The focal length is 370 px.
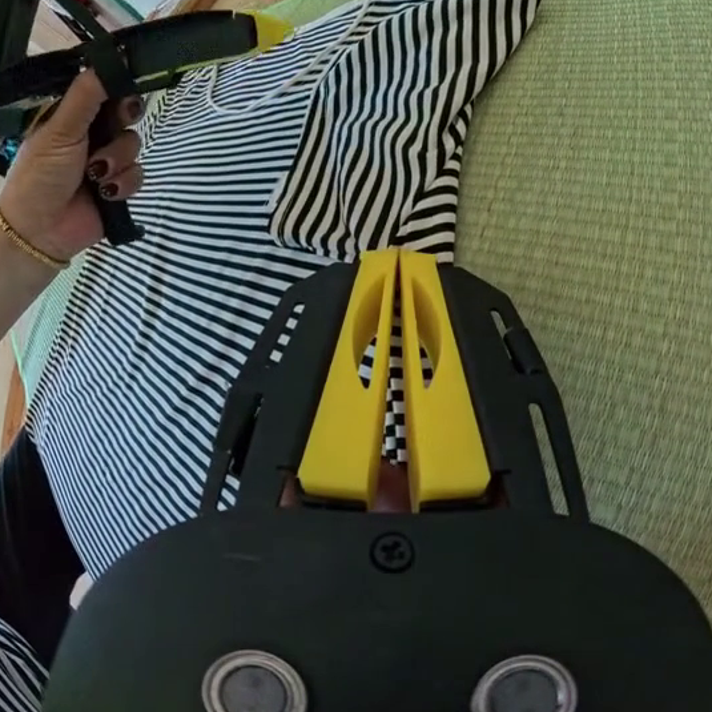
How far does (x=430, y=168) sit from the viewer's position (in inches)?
7.25

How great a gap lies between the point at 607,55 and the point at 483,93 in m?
0.085

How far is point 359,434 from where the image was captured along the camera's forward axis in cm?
7.3

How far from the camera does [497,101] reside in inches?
6.92

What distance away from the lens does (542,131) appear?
15.9 cm

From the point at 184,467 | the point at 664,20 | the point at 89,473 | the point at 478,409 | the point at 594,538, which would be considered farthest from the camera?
the point at 89,473

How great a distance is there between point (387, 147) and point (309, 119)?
93 millimetres

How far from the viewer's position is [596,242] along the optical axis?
0.141 metres

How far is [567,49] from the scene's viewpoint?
15.1 cm

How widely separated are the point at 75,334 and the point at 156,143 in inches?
11.74

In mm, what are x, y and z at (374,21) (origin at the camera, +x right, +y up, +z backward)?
(10, 295, -243)

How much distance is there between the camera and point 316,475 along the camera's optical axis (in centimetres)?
6.8

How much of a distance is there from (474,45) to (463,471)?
0.822 feet

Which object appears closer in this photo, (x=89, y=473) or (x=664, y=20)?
(x=664, y=20)

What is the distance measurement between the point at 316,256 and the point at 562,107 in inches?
6.95

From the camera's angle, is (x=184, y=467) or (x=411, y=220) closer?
(x=411, y=220)

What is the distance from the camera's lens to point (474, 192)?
0.179 metres

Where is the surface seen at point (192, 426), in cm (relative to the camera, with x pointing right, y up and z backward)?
(-12.1, -5.6, -26.9)

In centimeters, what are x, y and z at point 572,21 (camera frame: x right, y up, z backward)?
(14.2, 21.1, -14.8)

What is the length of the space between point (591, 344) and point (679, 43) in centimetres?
19.5

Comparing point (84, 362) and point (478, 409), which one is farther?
point (84, 362)

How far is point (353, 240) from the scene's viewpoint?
21.0cm

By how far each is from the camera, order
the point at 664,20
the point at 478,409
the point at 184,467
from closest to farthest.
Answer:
1. the point at 478,409
2. the point at 664,20
3. the point at 184,467
